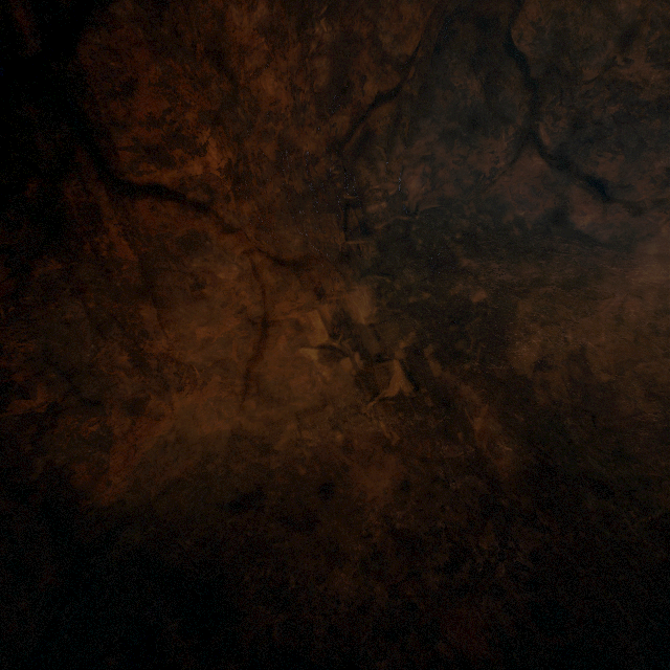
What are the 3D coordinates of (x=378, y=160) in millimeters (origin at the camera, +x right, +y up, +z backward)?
(644, 2583, -4965)

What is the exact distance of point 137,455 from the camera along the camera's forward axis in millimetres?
2277

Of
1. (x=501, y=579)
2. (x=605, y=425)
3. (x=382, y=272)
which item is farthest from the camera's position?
(x=382, y=272)

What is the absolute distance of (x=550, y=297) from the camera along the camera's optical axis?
4148 millimetres

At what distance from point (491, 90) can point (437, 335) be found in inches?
180

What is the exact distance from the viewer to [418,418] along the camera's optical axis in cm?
273

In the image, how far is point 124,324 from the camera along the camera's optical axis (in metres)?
2.25

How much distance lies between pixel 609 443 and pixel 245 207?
3.37 metres

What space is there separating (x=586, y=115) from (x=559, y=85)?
0.65 metres

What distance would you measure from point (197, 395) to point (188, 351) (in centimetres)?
35

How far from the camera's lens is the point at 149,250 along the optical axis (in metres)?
2.25

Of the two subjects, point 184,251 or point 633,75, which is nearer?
point 184,251

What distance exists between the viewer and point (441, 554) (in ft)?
6.86

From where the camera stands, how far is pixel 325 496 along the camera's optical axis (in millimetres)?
2395

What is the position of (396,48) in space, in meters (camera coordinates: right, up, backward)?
(0.71, 3.31, -3.87)

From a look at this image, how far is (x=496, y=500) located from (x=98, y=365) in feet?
9.04

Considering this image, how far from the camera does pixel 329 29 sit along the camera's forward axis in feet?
10.3

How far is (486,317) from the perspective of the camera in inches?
154

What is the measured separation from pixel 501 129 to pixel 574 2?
1.58 m

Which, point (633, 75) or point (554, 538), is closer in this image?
point (554, 538)

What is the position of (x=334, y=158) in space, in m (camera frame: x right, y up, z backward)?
(-0.01, 2.22, -4.22)

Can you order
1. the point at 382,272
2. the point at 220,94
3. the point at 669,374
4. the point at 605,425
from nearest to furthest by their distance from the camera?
the point at 220,94 → the point at 605,425 → the point at 669,374 → the point at 382,272

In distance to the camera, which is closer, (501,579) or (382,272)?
(501,579)
